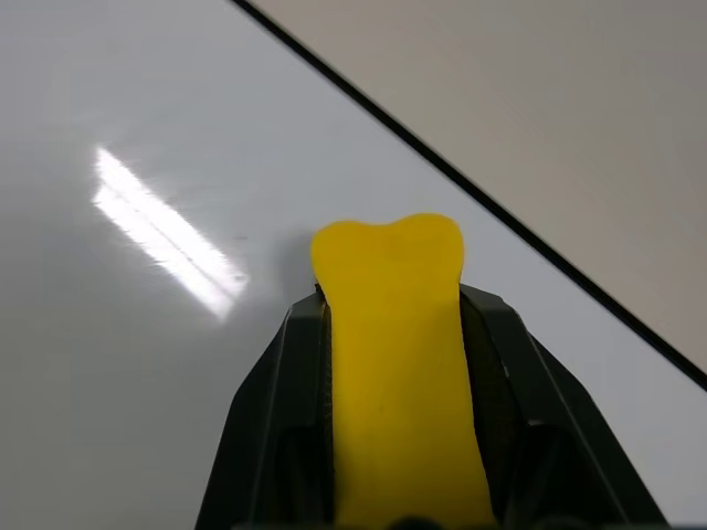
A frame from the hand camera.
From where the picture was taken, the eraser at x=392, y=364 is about 3.1 in away.
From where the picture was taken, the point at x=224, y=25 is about 5.2 in away.
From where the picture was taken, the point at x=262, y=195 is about 4.7 in away.
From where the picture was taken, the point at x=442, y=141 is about 5.1 in away.
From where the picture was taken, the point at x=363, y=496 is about 2.7 in away.
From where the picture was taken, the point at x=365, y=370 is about 3.1 in away.
